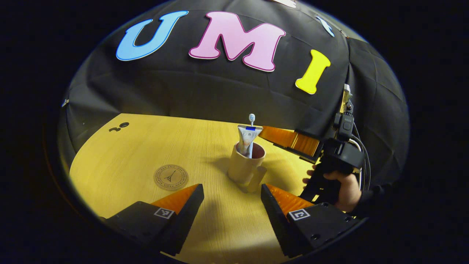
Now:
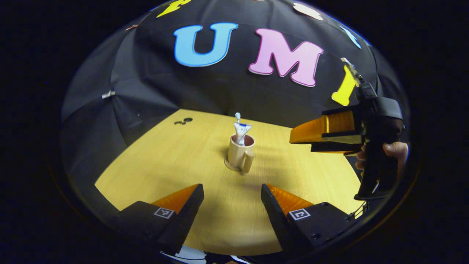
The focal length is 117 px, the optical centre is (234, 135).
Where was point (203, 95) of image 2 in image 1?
[140, 93]
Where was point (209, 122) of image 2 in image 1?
[146, 126]
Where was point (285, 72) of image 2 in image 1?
[235, 54]
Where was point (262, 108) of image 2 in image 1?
[208, 103]
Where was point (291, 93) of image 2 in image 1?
[244, 81]
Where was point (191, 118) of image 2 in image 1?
[128, 123]
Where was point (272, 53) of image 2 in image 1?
[220, 35]
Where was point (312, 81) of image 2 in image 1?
[270, 65]
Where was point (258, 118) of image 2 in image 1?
[205, 116]
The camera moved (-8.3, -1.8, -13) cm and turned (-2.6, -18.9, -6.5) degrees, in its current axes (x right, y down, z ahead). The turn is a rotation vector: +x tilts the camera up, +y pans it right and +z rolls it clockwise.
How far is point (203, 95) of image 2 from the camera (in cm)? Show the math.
Same point in image 1: (140, 93)
Lens distortion: too large to triangulate
Depth ≈ 61.1 cm
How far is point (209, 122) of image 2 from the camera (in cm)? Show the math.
Same point in image 1: (146, 126)
Lens distortion: too large to triangulate
Depth ≈ 62.7 cm
